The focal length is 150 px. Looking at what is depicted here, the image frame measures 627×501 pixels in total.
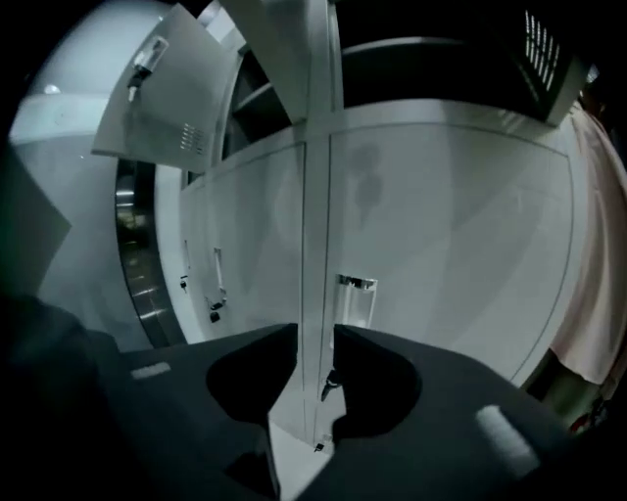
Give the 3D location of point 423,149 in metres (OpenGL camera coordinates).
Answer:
(0.092, 0.085, -0.094)

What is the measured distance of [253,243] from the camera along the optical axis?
0.707 ft

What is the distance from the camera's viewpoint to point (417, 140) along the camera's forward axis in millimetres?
94

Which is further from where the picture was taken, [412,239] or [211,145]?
[211,145]

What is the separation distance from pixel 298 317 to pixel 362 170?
0.19m

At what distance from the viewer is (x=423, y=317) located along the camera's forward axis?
0.373 ft

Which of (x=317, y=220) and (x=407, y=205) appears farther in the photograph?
(x=317, y=220)

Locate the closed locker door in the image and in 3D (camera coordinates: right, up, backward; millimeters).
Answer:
(441, 246), at (104, 3, -100)

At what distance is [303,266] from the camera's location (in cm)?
17.3

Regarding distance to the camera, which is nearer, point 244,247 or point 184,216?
point 244,247

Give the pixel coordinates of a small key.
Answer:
(330, 385)

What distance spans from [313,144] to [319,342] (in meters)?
0.25

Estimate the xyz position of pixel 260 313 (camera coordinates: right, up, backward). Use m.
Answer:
(-0.094, -0.112, -0.236)

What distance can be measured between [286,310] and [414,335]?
162mm

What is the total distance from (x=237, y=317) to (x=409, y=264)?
335 millimetres

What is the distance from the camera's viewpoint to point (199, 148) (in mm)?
245

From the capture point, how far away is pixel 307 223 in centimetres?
16.2

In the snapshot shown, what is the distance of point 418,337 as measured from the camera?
0.12 m

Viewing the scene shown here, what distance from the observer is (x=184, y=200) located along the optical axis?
391mm
